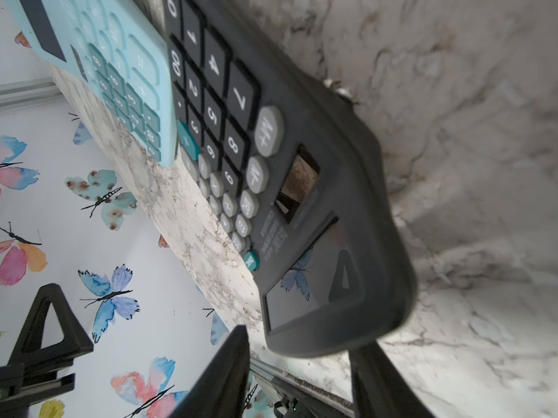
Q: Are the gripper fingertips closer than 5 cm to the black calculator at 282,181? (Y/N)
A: N
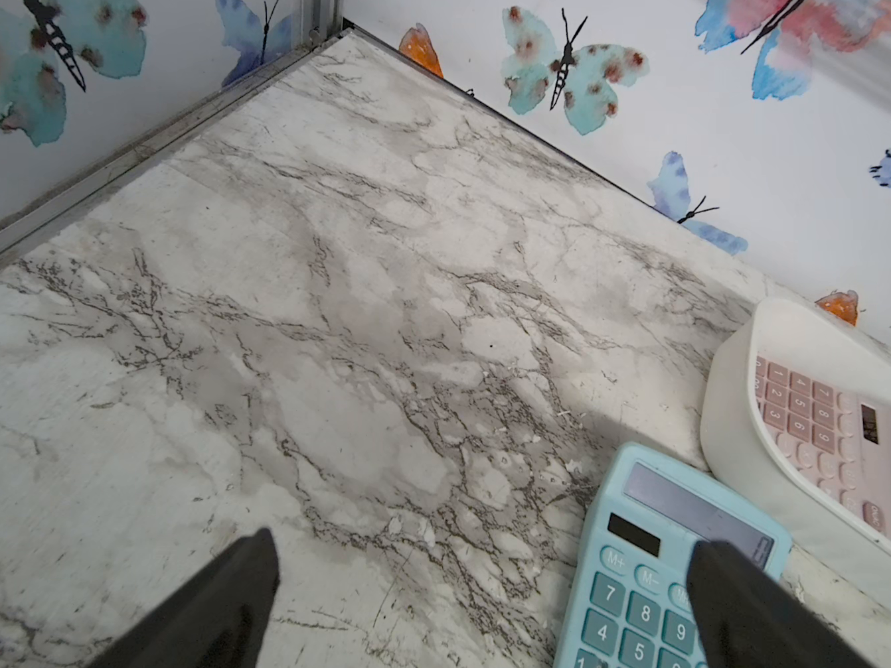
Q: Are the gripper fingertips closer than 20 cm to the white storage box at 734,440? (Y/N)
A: N
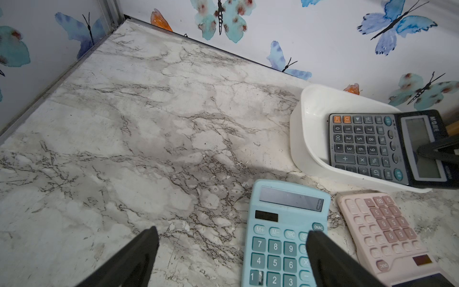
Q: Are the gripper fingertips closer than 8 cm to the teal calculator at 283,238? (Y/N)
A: N
